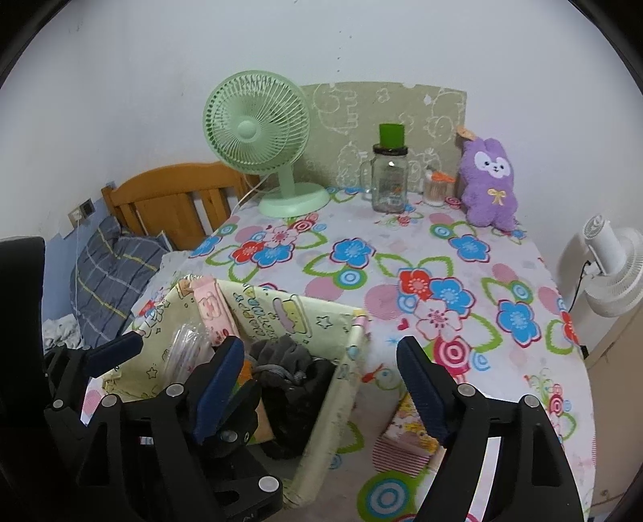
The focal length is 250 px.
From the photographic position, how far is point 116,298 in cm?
68.3

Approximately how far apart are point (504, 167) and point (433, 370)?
0.550m

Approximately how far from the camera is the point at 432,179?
1.519 feet

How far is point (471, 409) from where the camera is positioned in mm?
60

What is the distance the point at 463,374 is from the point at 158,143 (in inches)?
41.85

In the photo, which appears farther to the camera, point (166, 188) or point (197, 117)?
point (166, 188)

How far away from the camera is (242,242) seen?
18.84 inches

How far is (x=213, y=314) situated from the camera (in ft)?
0.766

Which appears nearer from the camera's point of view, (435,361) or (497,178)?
(435,361)

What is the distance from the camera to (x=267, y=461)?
0.175 m

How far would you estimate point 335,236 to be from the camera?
1.501ft

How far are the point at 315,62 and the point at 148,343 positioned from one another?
64.6 centimetres

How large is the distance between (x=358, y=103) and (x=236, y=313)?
1.779ft

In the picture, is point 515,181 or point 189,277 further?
point 515,181

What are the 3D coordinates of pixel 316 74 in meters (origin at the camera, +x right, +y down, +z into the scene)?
(-0.007, -0.488, 0.454)

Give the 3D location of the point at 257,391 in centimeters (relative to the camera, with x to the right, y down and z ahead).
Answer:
(-3.4, 6.5, 12.5)

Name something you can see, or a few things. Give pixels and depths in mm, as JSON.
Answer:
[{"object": "small printed packet", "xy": [406, 438], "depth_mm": 169}]

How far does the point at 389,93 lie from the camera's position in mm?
446
